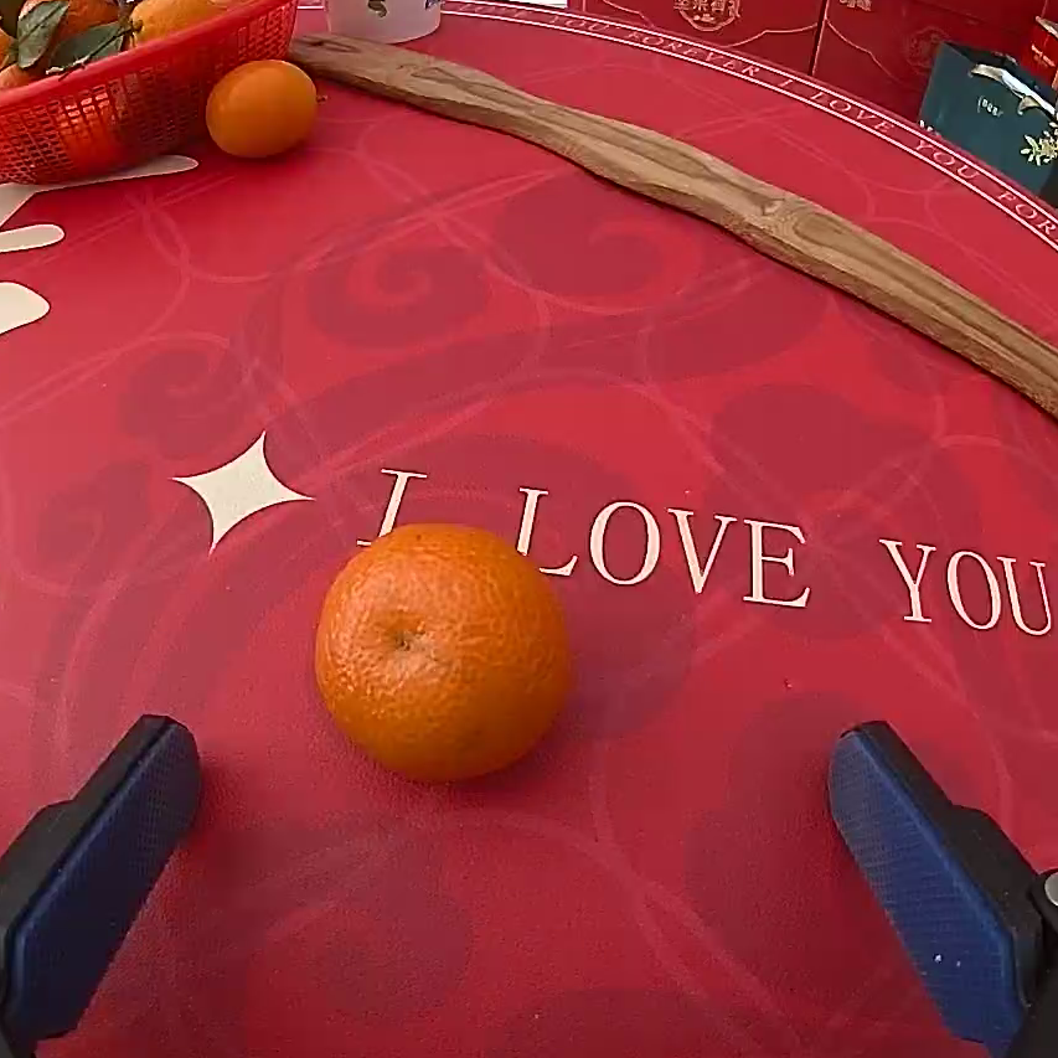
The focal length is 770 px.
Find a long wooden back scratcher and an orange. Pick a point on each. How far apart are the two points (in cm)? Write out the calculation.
Long wooden back scratcher: pixel (970, 328), depth: about 16.3 cm
Orange: pixel (439, 653), depth: about 9.0 cm
Gap in the image plane: about 13.8 cm
Depth gap = 16.3 - 9.0 = 7.3 cm
Total distance = sqrt(gap in the image plane^2 + depth gap^2) = sqrt(13.8^2 + 7.3^2) = 15.6 cm
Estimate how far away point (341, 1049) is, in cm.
8.5
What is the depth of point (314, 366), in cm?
16.2
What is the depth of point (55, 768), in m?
0.107
